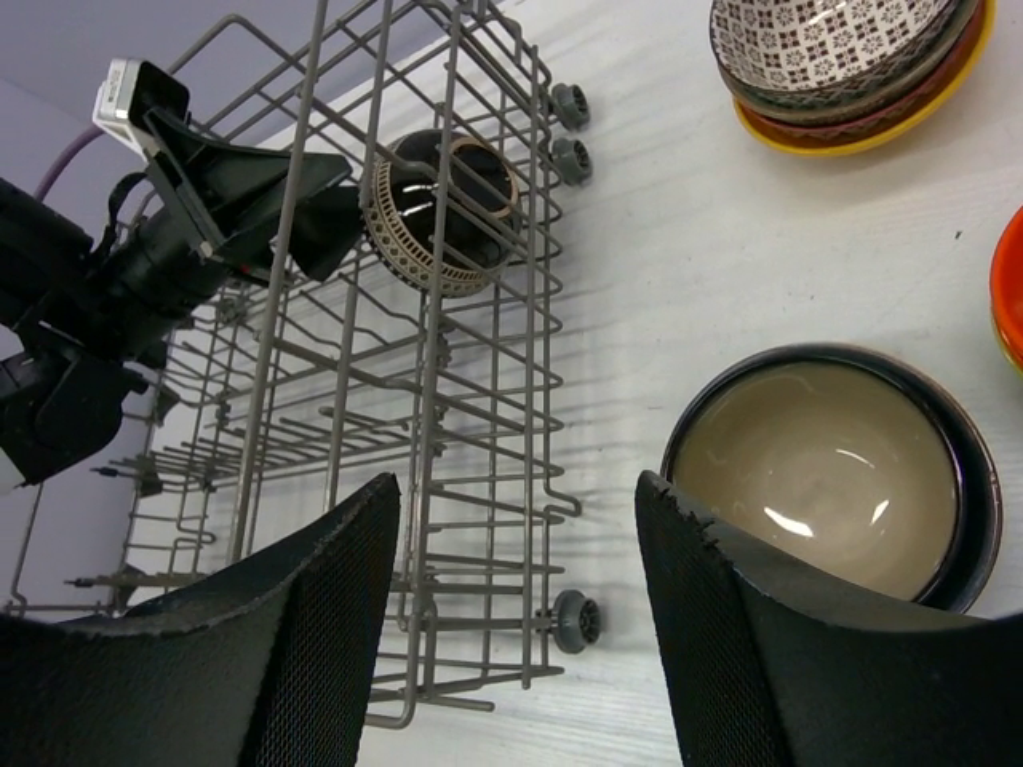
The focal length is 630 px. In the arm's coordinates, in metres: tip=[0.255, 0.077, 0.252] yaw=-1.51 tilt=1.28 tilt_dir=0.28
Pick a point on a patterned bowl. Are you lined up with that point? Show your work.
Patterned bowl: pixel (808, 55)
Spot straight below the gripper: (796, 547)
Error right in the picture ≈ 0.059 m
Error up in the picture ≈ 0.232 m
Picture right, in the arm's axes = (cos(yaw), sin(yaw)) = (cos(-1.51), sin(-1.51)) = (0.061, -0.998)
Picture up, in the arm's axes = (-sin(yaw), cos(yaw)) = (0.998, 0.061)
Move = error right × picture right + error up × picture up = 0.059 × (0.061, -0.998) + 0.232 × (0.998, 0.061) = (0.235, -0.045) m
Target = tip + move = (0.255, 0.077) + (0.235, -0.045) = (0.490, 0.032) m
Distance to move = √(0.235² + (-0.045)²) = 0.239 m
Lined up (within 0.02 m)? 0.239 ≥ 0.02, so no
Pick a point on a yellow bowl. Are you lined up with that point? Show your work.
Yellow bowl: pixel (772, 139)
Spot straight below the gripper: (796, 547)
Error right in the picture ≈ 0.031 m (as if seen from straight overhead; perspective puts the point's pixel left of the landing spot)
Error up in the picture ≈ 0.213 m
Picture right, in the arm's axes = (cos(yaw), sin(yaw)) = (cos(-1.51), sin(-1.51)) = (0.061, -0.998)
Picture up, in the arm's axes = (-sin(yaw), cos(yaw)) = (0.998, 0.061)
Move = error right × picture right + error up × picture up = 0.031 × (0.061, -0.998) + 0.213 × (0.998, 0.061) = (0.214, -0.018) m
Target = tip + move = (0.255, 0.077) + (0.214, -0.018) = (0.469, 0.059) m
Distance to move = √(0.214² + (-0.018)²) = 0.215 m
Lined up (within 0.02 m)? 0.215 ≥ 0.02, so no
